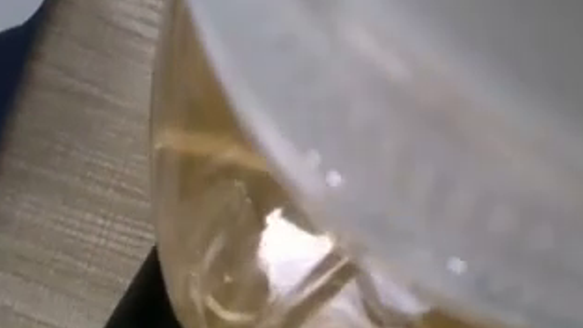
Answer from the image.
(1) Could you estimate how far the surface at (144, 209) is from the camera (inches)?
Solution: 7.0 in
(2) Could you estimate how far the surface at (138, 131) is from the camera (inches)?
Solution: 7.1 in
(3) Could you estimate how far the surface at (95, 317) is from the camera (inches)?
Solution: 6.8 in
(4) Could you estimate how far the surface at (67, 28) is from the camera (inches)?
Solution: 7.3 in
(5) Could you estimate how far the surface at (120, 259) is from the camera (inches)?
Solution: 6.9 in
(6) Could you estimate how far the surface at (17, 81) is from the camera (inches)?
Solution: 7.3 in
